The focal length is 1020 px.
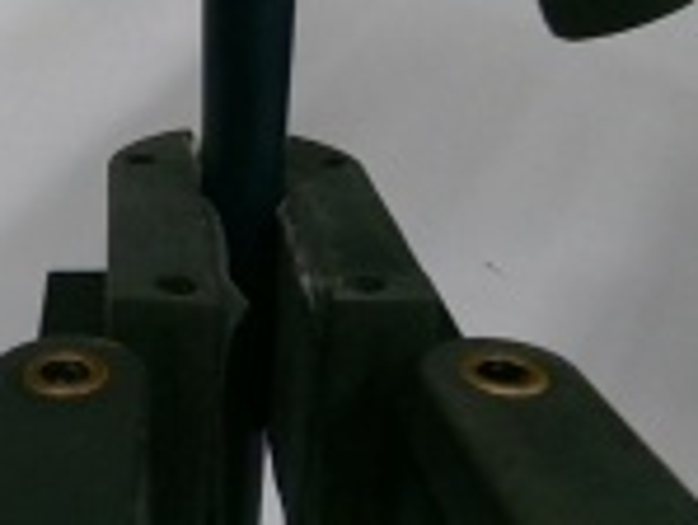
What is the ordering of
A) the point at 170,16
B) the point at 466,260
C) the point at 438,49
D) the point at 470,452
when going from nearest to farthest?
the point at 470,452
the point at 466,260
the point at 170,16
the point at 438,49

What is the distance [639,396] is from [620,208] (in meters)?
0.06

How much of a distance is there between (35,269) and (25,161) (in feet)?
0.10

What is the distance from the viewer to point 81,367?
2.87 inches

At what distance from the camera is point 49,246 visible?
212 mm

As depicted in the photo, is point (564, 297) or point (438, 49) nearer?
point (564, 297)

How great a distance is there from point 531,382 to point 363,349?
1.3cm

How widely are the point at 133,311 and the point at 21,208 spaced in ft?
0.49

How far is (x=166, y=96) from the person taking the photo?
0.25 m

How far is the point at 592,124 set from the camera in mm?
299

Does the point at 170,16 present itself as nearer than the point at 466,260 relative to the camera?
No

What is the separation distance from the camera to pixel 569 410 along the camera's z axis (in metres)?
0.07

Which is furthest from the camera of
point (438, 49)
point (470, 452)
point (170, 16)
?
point (438, 49)

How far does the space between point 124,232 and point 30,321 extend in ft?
0.40

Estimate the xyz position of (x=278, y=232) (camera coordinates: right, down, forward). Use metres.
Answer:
(-0.007, -0.003, 0.092)

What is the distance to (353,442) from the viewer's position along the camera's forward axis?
8.4 centimetres

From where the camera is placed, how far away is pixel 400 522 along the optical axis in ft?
0.28

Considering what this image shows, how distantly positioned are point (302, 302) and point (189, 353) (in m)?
0.01

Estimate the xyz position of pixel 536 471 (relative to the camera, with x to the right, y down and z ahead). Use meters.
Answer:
(0.011, 0.013, 0.067)

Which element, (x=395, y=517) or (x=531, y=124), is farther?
(x=531, y=124)

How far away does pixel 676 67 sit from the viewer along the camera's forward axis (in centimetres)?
33.0

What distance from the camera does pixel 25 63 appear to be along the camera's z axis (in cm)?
24.4

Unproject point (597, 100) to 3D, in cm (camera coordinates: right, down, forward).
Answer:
(6.9, -4.7, 30.7)
